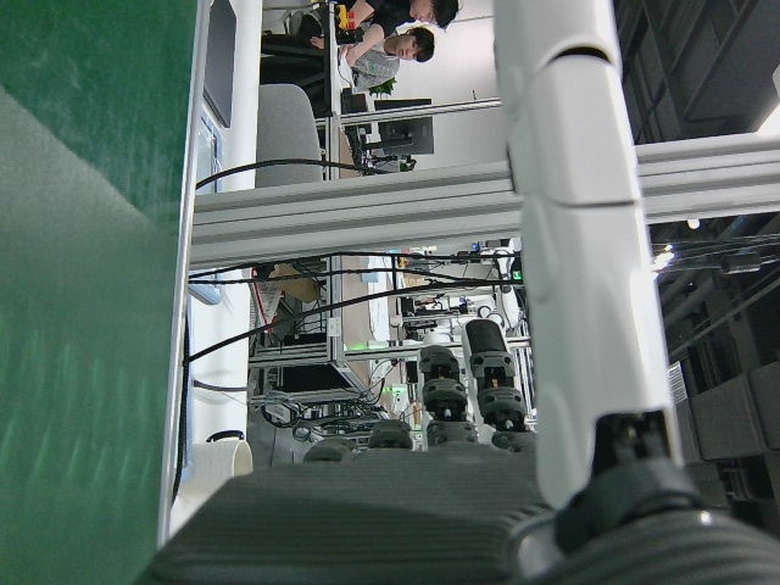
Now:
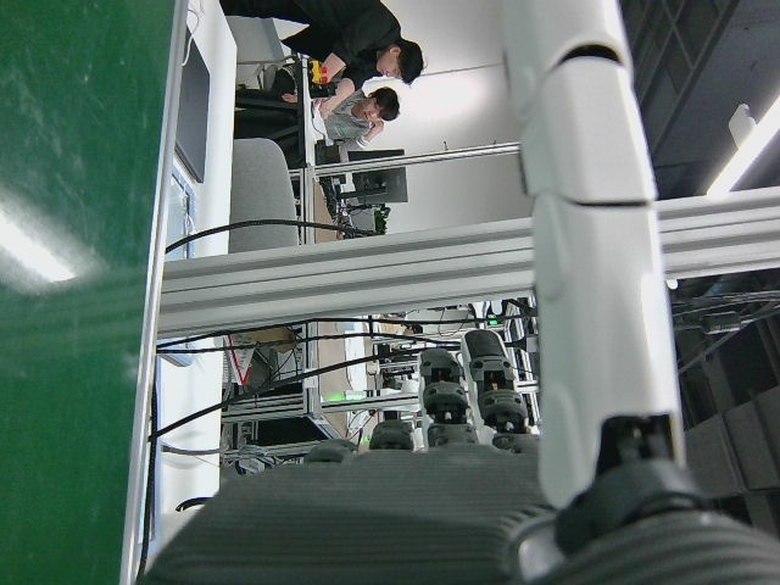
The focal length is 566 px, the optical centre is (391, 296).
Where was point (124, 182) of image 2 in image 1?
[157, 107]
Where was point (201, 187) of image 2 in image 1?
[228, 131]
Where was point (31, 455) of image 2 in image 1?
[78, 349]
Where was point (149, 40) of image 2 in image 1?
out of view
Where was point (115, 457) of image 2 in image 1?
[152, 364]
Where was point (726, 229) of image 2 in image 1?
[752, 169]
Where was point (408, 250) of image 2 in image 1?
[430, 186]
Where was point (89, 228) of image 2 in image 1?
[125, 148]
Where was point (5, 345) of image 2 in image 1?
[54, 247]
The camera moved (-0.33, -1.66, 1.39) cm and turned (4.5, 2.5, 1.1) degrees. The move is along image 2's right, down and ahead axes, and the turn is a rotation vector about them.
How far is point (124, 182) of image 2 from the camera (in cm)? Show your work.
In image 1: (157, 107)
Lens distortion: small
Corrected for the turn = (157, 107) rotated by (-4.5, -2.5, -1.1) degrees = (130, 157)
Parallax in y = 157 - 182 = -25 px
Pixels from centre = 157 - 296 = -139 px
Depth = (focal length * move down - pixels from centre * move ahead) / parallax = (566 * (-1.66) - (-139) * 1.39) / (-25) = (-939.56 - (-193.21)) / (-25) = -746.35 / (-25) = 29.9 cm
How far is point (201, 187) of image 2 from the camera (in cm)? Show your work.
In image 1: (228, 131)
Lens distortion: small
Corrected for the turn = (228, 131) rotated by (-4.5, -2.5, -1.1) degrees = (202, 180)
Parallax in y = 180 - 187 = -7 px, too small to triangulate
Depth ≈ 119.3 cm
